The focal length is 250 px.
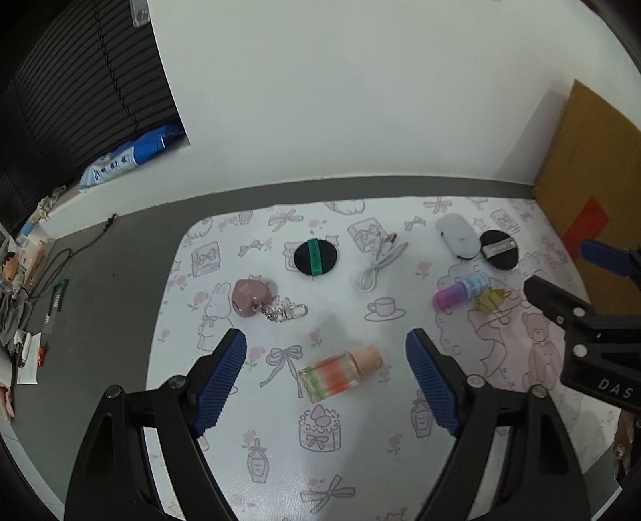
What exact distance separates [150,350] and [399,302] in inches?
10.08

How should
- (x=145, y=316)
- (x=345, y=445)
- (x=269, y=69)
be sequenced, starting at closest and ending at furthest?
(x=345, y=445), (x=269, y=69), (x=145, y=316)

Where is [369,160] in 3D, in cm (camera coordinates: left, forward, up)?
(-5.7, 30.2, 13.8)

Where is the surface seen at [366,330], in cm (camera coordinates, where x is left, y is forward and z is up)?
(-3.4, 20.1, -5.5)

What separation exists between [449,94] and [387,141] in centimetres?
10.5

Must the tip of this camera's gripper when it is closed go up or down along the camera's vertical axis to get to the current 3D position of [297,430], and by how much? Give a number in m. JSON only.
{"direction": "down", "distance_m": 0.092}

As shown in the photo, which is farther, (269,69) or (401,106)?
(401,106)

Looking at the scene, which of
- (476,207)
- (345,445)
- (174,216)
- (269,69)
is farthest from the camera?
(174,216)

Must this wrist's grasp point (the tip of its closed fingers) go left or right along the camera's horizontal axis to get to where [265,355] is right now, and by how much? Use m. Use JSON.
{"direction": "left", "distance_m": 0.051}

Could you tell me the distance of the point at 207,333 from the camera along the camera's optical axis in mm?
207

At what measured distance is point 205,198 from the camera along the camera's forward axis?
32.4cm

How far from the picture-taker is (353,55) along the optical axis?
18.4cm

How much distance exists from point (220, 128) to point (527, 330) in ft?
1.348

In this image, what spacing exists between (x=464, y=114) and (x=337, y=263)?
0.251 meters

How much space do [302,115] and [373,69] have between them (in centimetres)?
9.8

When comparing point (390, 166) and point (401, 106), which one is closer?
point (401, 106)

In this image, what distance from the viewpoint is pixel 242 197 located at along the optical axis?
314 millimetres

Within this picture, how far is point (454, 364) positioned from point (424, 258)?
0.171 metres

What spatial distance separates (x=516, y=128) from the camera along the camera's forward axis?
231mm

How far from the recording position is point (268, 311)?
215mm

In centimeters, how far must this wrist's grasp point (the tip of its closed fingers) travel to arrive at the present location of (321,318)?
8.1

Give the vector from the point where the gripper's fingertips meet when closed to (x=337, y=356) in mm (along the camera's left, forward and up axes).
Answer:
(-8, 42, -32)

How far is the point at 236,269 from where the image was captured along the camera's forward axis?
0.808ft

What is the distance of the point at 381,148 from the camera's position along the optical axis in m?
0.286

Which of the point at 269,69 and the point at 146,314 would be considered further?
the point at 146,314

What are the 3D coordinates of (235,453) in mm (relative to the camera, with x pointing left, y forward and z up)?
(73, 145, -151)

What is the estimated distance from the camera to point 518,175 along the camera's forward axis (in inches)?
11.78
